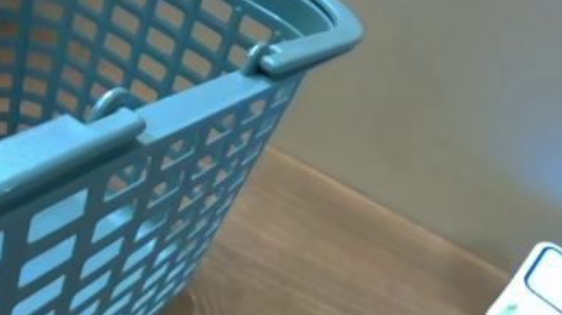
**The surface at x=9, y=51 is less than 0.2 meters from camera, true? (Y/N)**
N

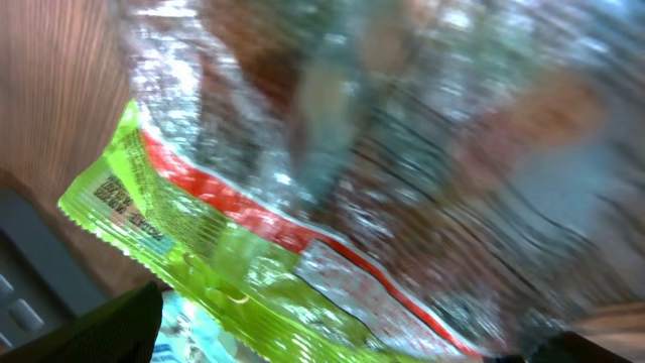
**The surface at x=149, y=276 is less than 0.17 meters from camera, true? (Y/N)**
N

